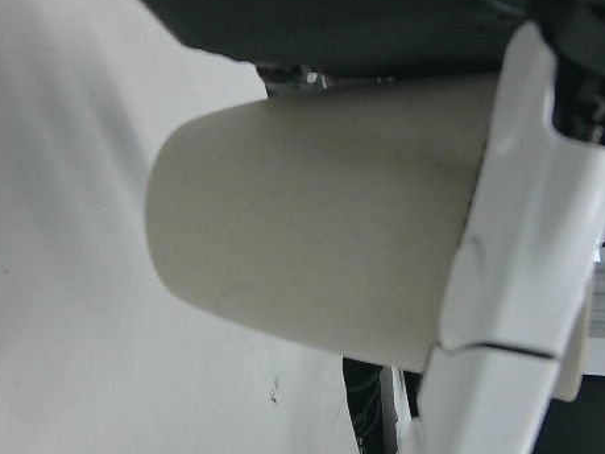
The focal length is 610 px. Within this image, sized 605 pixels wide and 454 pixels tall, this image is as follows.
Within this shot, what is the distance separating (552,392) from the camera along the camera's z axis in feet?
0.351

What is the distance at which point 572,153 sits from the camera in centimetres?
7.1

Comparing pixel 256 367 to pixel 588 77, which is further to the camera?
pixel 256 367

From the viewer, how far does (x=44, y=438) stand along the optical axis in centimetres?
27.7

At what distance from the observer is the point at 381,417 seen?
2.809 ft

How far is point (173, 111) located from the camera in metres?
0.380

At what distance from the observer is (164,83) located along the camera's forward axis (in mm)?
371

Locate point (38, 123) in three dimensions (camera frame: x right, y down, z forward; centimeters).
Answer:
(-11.6, -4.6, 28.0)

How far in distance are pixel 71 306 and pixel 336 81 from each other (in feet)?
0.716

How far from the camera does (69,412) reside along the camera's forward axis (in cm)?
29.2

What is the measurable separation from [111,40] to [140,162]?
0.066 meters

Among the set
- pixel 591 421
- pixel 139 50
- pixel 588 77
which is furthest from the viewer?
pixel 591 421

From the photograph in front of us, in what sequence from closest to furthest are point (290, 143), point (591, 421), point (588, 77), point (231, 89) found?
1. point (588, 77)
2. point (290, 143)
3. point (231, 89)
4. point (591, 421)

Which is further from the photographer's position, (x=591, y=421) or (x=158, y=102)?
(x=591, y=421)

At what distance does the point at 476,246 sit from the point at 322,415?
561 millimetres

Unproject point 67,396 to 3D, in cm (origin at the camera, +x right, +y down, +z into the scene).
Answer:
(-10.8, 7.9, 29.1)

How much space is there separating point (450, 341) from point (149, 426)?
11.72 inches

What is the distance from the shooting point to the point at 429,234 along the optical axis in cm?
10.2

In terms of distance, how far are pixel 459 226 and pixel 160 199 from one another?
0.221ft

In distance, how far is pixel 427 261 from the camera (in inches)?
4.03

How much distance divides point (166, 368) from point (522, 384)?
310 millimetres

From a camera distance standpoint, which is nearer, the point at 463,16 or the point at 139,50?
the point at 463,16

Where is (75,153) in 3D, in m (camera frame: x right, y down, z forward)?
(-0.108, -0.035, 0.302)
